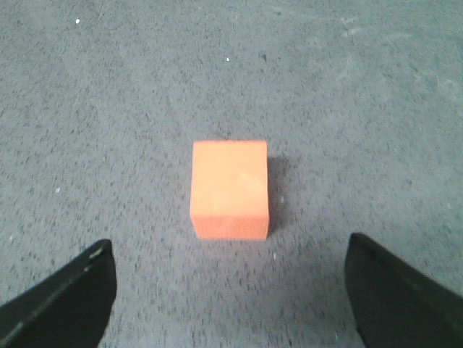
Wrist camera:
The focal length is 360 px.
What's the approach distance from the fingertips to the rough orange block @ 228,177? Report lengths in inches. Say it as you would aloud.
Answer: Six inches
